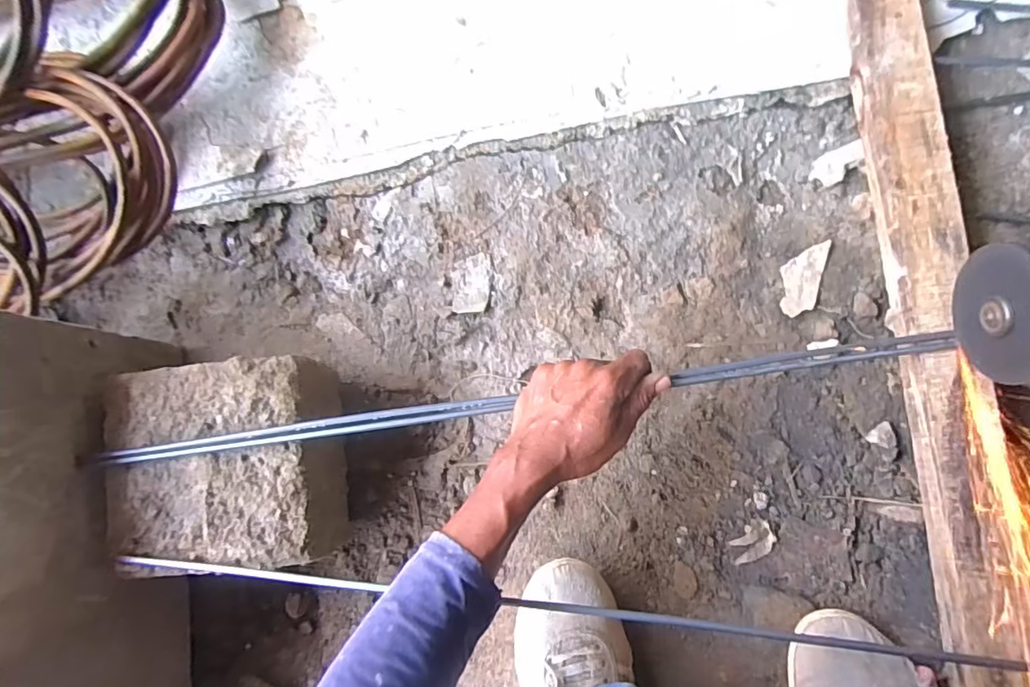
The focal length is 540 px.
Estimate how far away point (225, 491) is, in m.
0.502
